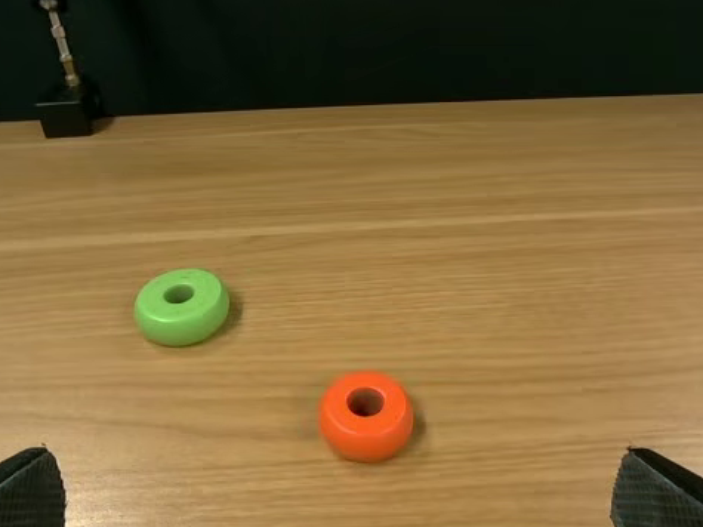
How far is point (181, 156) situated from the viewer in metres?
0.51

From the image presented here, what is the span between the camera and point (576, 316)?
1.109 ft

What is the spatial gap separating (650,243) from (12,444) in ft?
1.32

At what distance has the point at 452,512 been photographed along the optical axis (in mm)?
240

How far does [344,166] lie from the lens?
49.3 cm

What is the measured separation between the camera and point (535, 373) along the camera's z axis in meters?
0.30

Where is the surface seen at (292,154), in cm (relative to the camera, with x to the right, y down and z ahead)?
(-5.3, -9.7, 51.3)

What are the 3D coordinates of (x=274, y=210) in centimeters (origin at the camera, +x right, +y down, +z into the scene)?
(-5.8, -4.0, 43.7)

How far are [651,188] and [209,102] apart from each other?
50.4 cm

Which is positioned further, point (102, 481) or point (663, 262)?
point (663, 262)

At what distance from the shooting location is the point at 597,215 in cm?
42.7

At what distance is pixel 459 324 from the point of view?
1.090ft

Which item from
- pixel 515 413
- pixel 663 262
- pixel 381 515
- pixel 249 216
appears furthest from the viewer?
pixel 249 216

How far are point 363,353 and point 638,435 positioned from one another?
0.14 metres

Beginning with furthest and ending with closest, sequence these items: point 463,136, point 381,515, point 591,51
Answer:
point 591,51 → point 463,136 → point 381,515

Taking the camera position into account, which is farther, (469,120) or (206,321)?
(469,120)

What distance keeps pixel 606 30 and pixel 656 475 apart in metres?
0.69

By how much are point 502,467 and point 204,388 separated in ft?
0.49

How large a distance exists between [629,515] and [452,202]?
366 millimetres

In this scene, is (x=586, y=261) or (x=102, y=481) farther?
(x=586, y=261)

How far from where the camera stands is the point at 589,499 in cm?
24.4

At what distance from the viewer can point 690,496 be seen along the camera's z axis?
0.07 m

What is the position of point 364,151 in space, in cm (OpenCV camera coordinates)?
(1.2, -10.0, 51.7)
